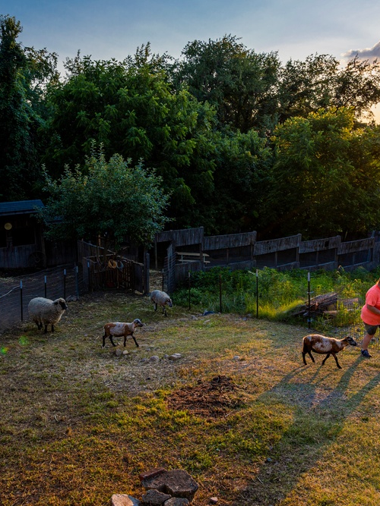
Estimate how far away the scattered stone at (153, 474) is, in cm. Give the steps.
Edges: (139, 478), (164, 468)
Physical size ≈ 36.4 cm
Size in pixels = √((164 − 139)² + (478 − 468)²) = 27 px
Focal length ≈ 420 px
Distance = focal length × physical size ÷ size in pixels = 420 × 36.4 ÷ 27 = 566.2 cm
